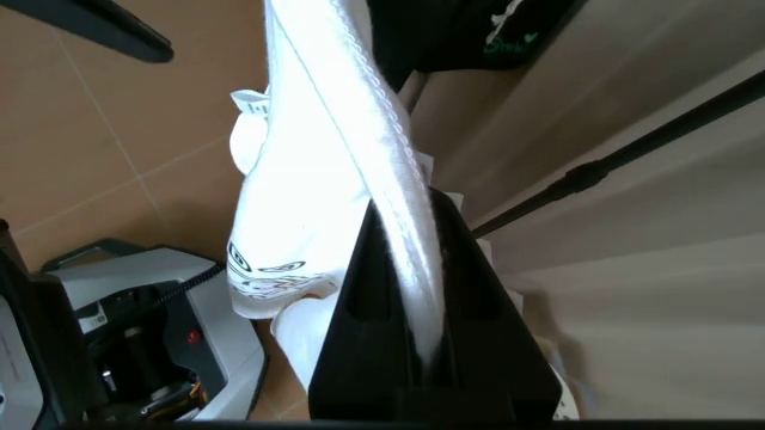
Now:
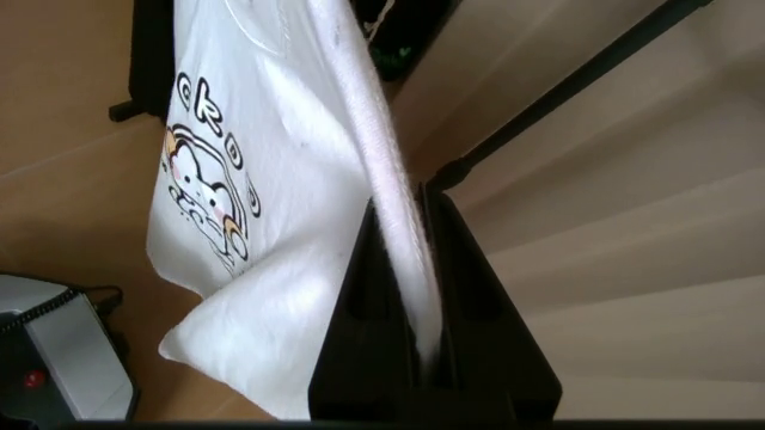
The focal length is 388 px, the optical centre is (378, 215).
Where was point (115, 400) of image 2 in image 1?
[251, 362]
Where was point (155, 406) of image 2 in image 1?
[279, 369]
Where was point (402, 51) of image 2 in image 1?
[527, 37]
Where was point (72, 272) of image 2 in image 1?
[217, 248]
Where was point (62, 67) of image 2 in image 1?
[208, 68]
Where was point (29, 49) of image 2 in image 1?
[184, 54]
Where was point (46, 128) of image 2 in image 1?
[196, 122]
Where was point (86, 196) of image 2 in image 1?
[226, 182]
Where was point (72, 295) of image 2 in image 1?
[218, 270]
